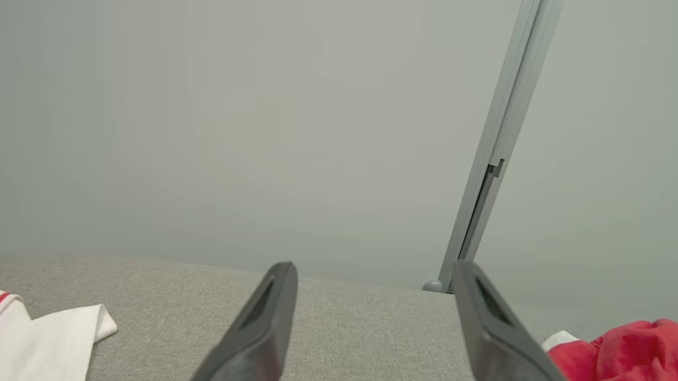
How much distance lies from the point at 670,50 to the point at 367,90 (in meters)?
0.54

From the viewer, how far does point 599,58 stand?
641 millimetres

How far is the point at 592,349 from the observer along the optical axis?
0.821 feet

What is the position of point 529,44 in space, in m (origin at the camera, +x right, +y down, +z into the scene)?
(0.316, -0.245, 0.640)

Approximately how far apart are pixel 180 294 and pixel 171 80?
0.36 metres

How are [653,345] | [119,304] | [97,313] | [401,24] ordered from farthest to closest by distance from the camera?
[401,24]
[119,304]
[97,313]
[653,345]

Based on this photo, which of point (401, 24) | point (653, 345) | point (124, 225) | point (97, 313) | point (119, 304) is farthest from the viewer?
point (124, 225)

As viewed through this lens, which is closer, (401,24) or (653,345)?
(653,345)

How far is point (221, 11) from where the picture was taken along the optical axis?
0.60 m

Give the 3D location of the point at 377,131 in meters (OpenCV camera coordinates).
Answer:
(0.065, -0.097, 0.662)

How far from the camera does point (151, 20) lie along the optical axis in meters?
0.59

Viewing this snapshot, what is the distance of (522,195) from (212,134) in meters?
0.56

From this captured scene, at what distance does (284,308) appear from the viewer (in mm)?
92

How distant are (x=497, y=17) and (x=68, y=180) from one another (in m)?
0.73

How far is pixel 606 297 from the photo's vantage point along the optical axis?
30.64 inches

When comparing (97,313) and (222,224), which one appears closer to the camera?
(97,313)

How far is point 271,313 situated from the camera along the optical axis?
8.6 cm

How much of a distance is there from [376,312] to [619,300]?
694 millimetres

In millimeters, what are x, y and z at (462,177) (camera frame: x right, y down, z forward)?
(224, -24, 697)

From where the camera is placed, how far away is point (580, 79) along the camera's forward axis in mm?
652

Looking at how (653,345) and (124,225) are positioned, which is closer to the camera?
(653,345)

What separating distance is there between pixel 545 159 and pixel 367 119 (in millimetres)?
339

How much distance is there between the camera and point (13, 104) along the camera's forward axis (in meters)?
0.62
